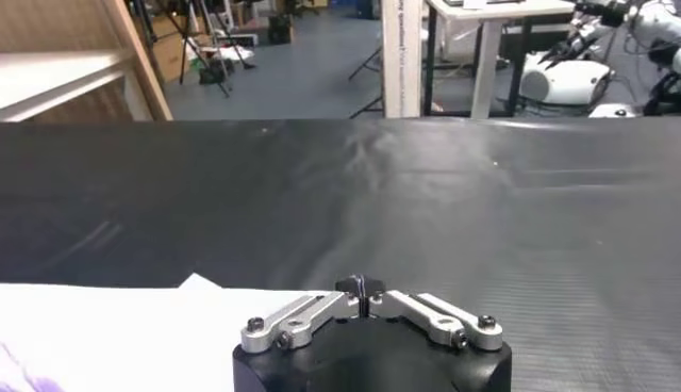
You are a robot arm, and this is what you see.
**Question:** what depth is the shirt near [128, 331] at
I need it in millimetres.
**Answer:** 227mm

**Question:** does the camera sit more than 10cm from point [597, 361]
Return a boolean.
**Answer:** true

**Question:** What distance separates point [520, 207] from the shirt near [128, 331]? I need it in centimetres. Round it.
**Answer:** 31cm

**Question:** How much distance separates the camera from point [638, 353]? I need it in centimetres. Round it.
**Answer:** 19cm

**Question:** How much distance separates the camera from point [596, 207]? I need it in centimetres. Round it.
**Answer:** 29cm

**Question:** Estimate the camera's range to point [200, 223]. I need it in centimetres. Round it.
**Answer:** 32cm

